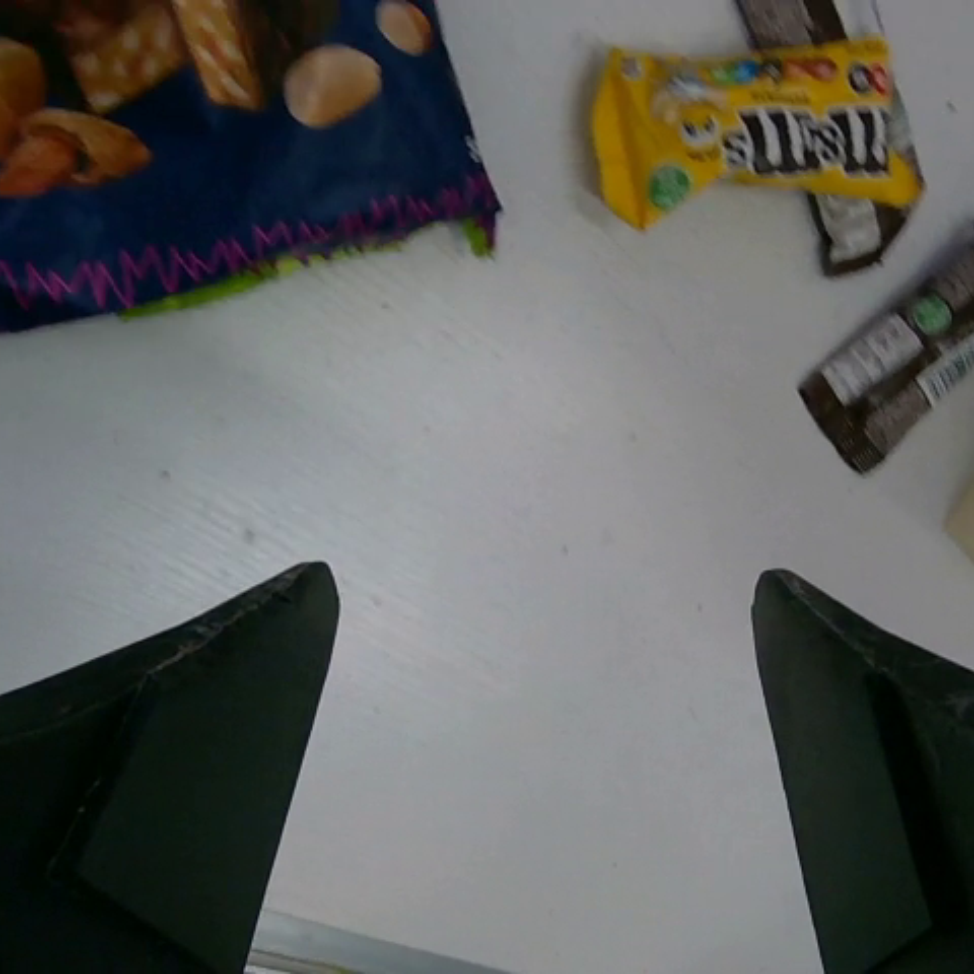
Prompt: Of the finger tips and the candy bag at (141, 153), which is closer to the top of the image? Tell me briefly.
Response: The candy bag at (141, 153) is nearer the top of the image than the finger tips.

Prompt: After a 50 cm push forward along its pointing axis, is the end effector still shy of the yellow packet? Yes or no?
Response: No.

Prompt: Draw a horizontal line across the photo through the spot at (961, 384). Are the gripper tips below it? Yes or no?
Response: Yes.

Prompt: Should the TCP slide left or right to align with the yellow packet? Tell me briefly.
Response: The answer is right.

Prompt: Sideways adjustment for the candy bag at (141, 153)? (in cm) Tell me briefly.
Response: 10.4 cm left to line up with the candy bag at (141, 153).

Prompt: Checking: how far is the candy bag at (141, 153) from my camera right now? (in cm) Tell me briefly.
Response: Estimated at 20.0 cm.

